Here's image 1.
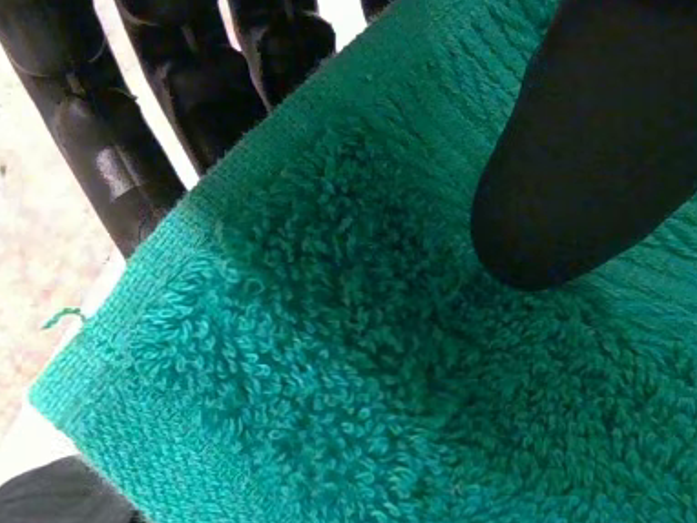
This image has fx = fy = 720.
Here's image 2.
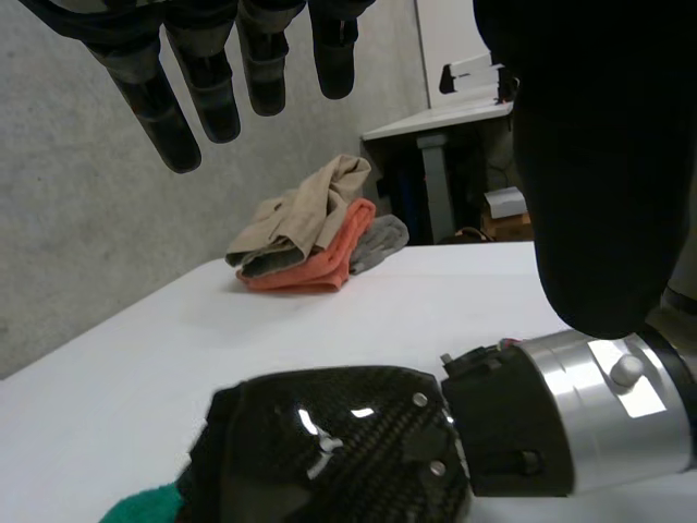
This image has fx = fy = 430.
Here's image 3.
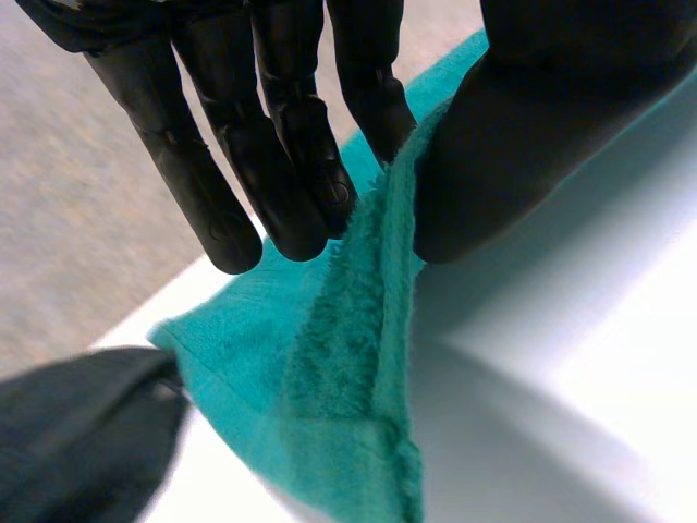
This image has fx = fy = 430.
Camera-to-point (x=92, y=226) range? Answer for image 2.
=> around 0.757 meters
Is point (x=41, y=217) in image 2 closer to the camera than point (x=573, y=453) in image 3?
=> no
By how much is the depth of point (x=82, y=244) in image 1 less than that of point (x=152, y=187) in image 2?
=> 0.302 meters
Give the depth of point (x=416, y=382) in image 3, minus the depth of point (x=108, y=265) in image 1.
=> -0.394 meters
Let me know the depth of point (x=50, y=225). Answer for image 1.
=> around 0.559 meters
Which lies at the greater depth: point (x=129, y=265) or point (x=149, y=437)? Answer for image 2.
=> point (x=129, y=265)
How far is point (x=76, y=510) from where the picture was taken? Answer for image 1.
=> around 0.295 meters
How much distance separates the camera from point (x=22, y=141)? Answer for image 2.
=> around 0.660 meters
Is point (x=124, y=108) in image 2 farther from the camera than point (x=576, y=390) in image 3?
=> yes
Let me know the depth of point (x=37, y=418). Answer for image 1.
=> around 0.528 meters
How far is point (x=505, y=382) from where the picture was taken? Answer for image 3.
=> around 0.163 meters
